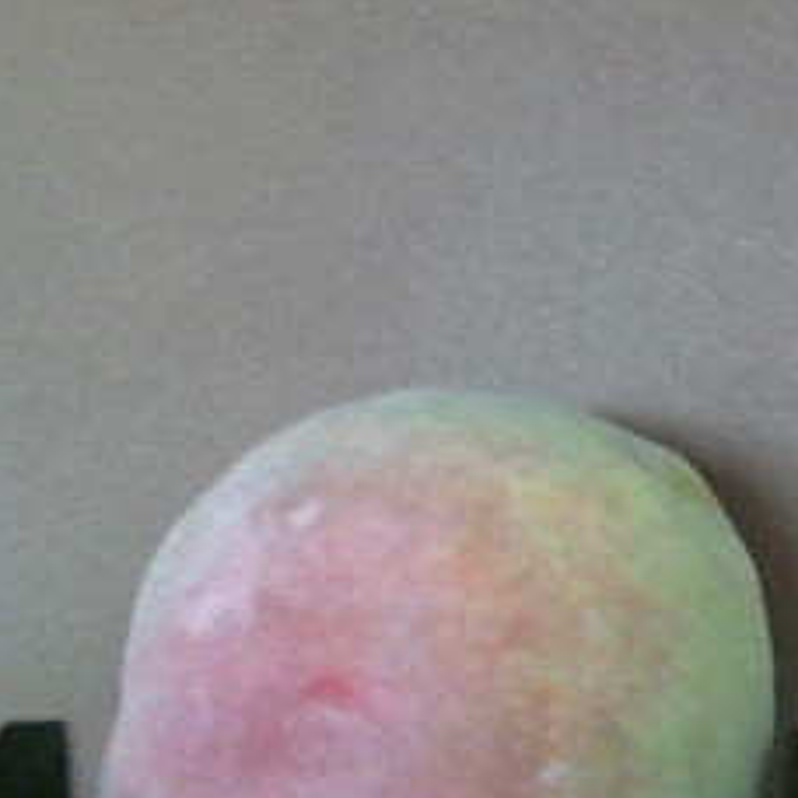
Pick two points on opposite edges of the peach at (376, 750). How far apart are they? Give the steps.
Real size ≈ 6.5 cm
Endpoints: (110, 750), (764, 750)
Apparent size = 764 - 110 = 654 px
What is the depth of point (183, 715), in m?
0.128
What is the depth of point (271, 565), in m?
0.130
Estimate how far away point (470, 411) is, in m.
0.145
